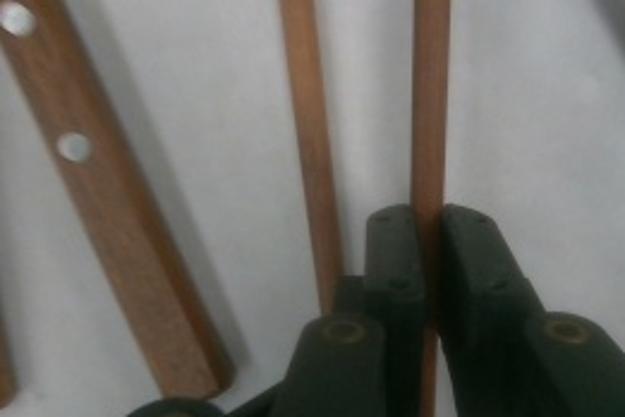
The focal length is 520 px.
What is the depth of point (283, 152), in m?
0.121
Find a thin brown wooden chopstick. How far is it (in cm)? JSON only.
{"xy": [312, 137], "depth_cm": 11.9}
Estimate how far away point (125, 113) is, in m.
0.119
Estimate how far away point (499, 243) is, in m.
0.085
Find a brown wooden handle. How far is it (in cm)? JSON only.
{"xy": [140, 255], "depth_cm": 11.1}
